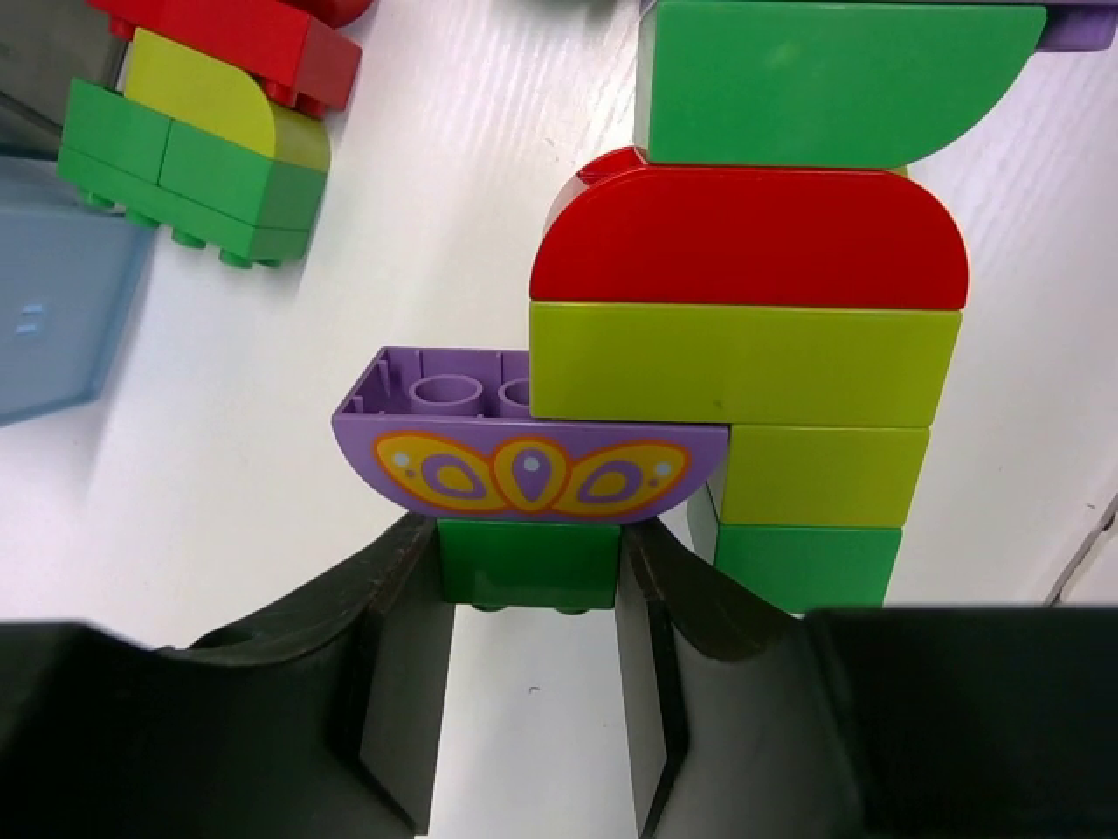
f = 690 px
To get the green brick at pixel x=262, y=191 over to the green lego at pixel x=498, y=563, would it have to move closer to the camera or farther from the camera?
Closer
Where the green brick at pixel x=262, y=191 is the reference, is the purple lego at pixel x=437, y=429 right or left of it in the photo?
Right
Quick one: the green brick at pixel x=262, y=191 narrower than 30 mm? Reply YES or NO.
YES
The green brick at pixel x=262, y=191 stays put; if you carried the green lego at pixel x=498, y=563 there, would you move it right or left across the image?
Left
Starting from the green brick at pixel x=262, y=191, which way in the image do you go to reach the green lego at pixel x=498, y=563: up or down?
Down
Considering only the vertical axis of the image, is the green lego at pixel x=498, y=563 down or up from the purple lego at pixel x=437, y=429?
Down
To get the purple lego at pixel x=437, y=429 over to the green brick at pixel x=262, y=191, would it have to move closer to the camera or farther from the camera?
Farther
